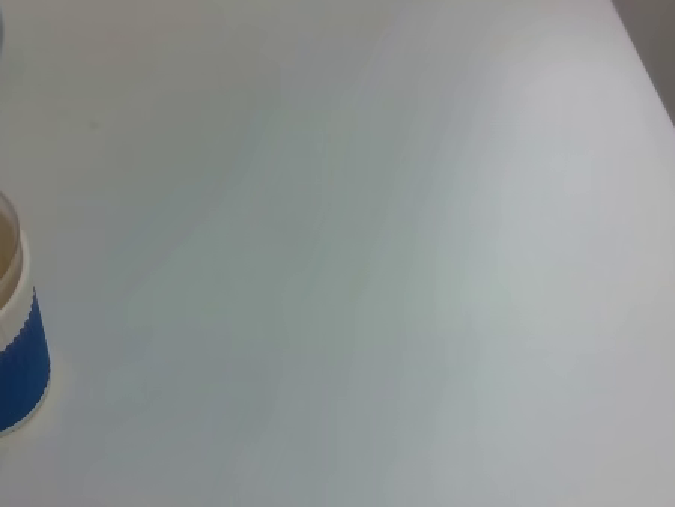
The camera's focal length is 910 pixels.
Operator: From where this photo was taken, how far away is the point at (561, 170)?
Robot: The depth is 505 millimeters.
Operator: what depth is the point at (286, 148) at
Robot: About 495 millimeters from the camera.
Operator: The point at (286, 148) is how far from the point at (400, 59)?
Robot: The distance is about 106 millimeters.
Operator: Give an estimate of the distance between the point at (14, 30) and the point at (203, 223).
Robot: Around 186 millimeters, point to point.
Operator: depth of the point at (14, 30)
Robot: Its depth is about 534 millimeters.
